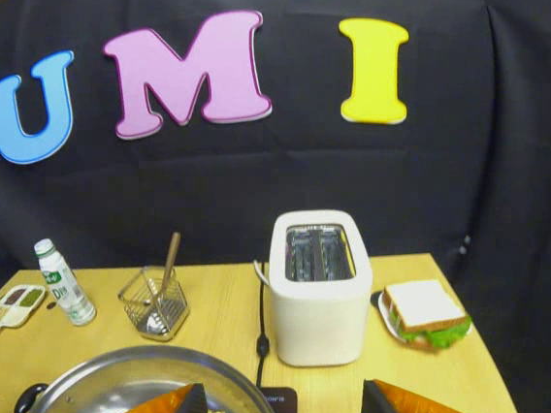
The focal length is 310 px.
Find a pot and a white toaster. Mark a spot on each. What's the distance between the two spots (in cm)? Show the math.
Pot: at (116, 380), depth ≈ 30.9 cm
White toaster: at (319, 278), depth ≈ 36.9 cm
Gap in the image plane ≈ 28.0 cm
Depth gap = 36.9 − 30.9 = 6.0 cm
Distance = √(gap in the image plane² + depth gap²) = √(28.0² + 6.0²) = 28.6 cm
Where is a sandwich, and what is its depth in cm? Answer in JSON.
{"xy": [427, 320], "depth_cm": 40.3}
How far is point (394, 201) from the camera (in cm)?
75.0
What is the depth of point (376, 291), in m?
0.549
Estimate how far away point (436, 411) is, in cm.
9.9
